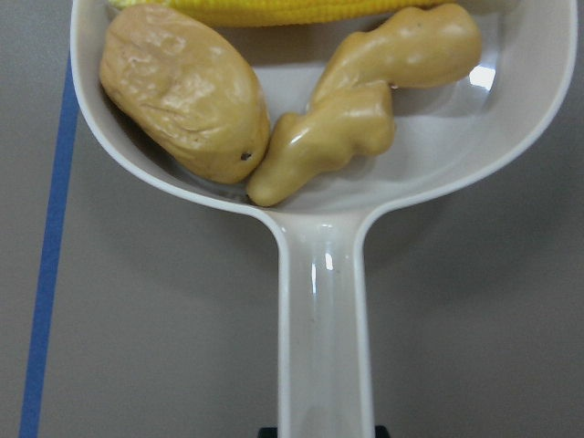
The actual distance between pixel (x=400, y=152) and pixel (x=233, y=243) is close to 0.10 meters.
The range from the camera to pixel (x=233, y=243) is 0.22 meters.
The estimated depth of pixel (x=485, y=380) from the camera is 0.21 meters.
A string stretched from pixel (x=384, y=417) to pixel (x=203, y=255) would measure 0.12 meters.
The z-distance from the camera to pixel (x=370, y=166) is 0.22 meters.
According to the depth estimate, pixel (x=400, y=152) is 0.22 meters from the camera.
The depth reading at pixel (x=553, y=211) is 0.21 meters.
